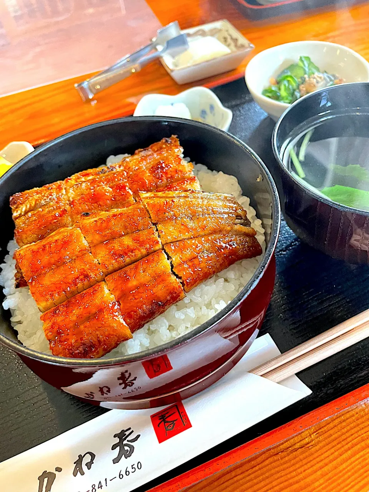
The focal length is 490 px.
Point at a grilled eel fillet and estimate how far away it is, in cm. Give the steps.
Pixel: (131, 266)
Endpoints: (40, 309), (243, 211)
Span in pixels = sqrt((243 - 40)^2 + (309 - 211)^2) = 225 px
Actual span ≈ 11.1 cm
Depth = focal length * actual span / span in pixels = 490 * 11.1 / 225 = 24.2 cm
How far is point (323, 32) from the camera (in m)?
0.443
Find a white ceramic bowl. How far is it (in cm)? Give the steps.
Pixel: (194, 103)
Endpoints: (140, 101), (231, 112)
Span in pixels = sqrt((231 - 140)^2 + (112 - 101)^2) = 92 px
Actual span ≈ 6.8 cm
Depth = focal length * actual span / span in pixels = 490 * 6.8 / 92 = 36.2 cm
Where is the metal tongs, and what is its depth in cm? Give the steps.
Pixel: (136, 61)
Endpoints: (79, 93), (185, 34)
Span in pixels = sqrt((185 - 79)^2 + (93 - 34)^2) = 121 px
Actual span ≈ 10.2 cm
Depth = focal length * actual span / span in pixels = 490 * 10.2 / 121 = 41.3 cm
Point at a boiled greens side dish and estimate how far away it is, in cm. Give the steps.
Pixel: (299, 82)
Endpoints: (261, 92), (342, 78)
Span in pixels = sqrt((342 - 261)^2 + (92 - 78)^2) = 82 px
Actual span ≈ 6.0 cm
Depth = focal length * actual span / span in pixels = 490 * 6.0 / 82 = 35.9 cm
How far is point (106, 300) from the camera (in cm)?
22.9
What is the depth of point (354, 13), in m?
0.446
